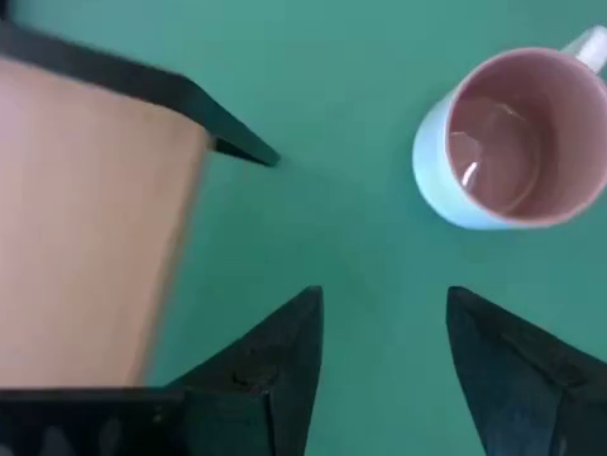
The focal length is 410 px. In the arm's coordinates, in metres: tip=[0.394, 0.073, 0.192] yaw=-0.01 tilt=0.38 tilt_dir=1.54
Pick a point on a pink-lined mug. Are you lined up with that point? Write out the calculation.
Pink-lined mug: pixel (517, 145)
Spot straight below the gripper: (361, 267)
Offset right in the picture ≈ 0.112 m
Offset up in the picture ≈ 0.087 m
Picture right, in the arm's axes = (cos(yaw), sin(yaw)) = (cos(-0.01), sin(-0.01)) = (1.000, -0.010)
Picture up, in the arm's axes = (-sin(yaw), cos(yaw)) = (0.010, 1.000)
Move = offset right · picture right + offset up · picture up = 0.112 · (1.000, -0.010) + 0.087 · (0.010, 1.000) = (0.113, 0.086) m
Target = tip + move = (0.394, 0.073) + (0.113, 0.086) = (0.507, 0.159) m
Distance to move = √(0.113² + 0.086²) = 0.142 m
Lined up (within 0.02 m)? 0.142 ≥ 0.02, so no
